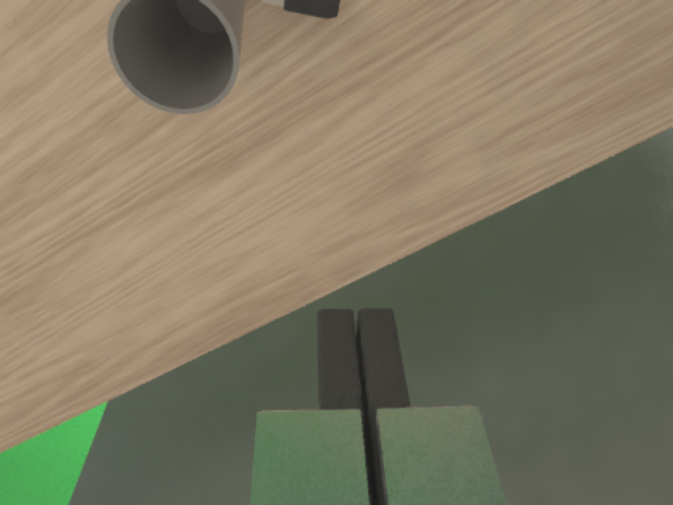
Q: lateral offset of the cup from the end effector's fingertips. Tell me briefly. 3.6 inches left, roughly.
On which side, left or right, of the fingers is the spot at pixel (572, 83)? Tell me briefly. From what I can see, right.
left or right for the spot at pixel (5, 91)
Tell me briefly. Should be left.
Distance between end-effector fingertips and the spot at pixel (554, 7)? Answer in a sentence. The fingertips are 13.1 inches from the spot at pixel (554, 7).
